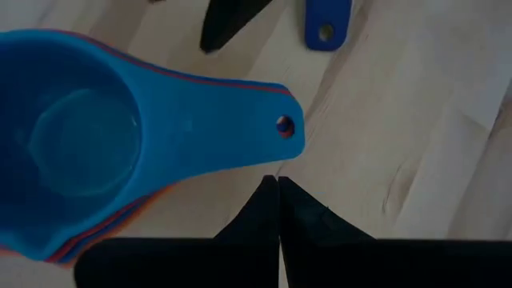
### Am I, at my fingertips, closer than 20 centimetres to the blue measuring cup at <120, 125>?
Yes

